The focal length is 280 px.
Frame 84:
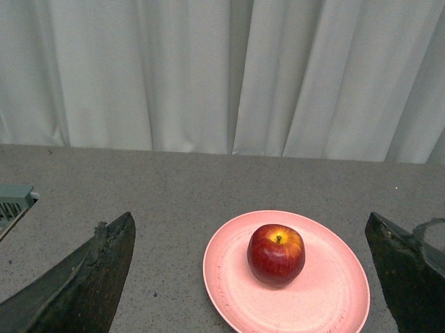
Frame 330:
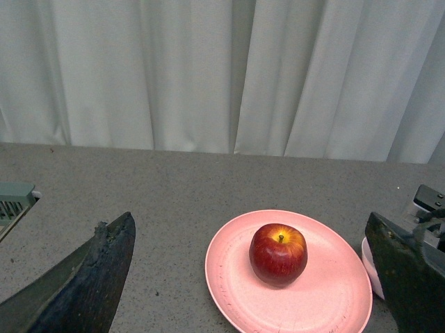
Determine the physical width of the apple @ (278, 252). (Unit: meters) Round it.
0.08 meters
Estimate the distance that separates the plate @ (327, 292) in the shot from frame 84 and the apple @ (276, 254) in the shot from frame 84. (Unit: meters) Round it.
0.11 meters
